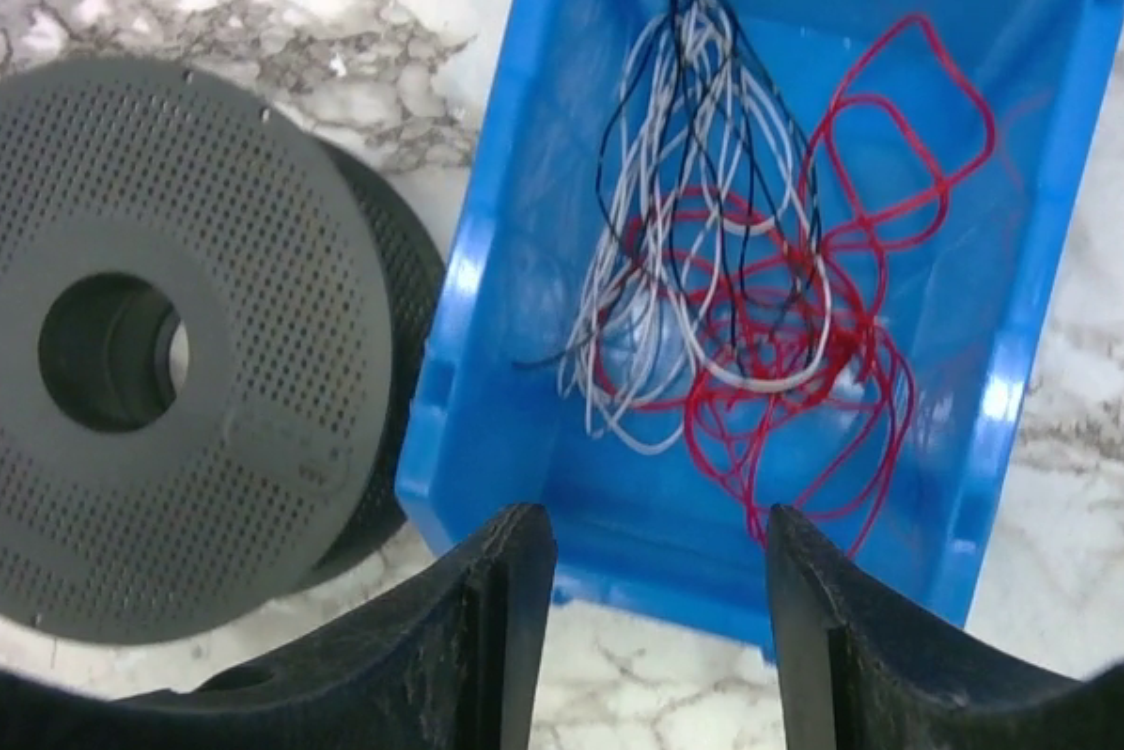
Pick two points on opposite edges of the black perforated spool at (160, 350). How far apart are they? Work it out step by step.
Real size ≈ 19.3 cm
Opposite edges: (160, 62), (160, 640)
Apparent size = 640 - 62 = 578 px
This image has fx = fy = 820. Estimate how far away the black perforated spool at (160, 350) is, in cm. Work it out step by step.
Distance = focal length · real size / apparent size = 820 · 19.3 / 578 = 27.4 cm
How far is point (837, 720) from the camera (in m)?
0.078
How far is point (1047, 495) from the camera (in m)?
0.310
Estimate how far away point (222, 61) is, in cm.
33.6
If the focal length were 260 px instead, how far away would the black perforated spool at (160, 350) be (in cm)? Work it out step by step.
Distance = focal length · real size / apparent size = 260 · 19.3 / 578 = 8.7 cm
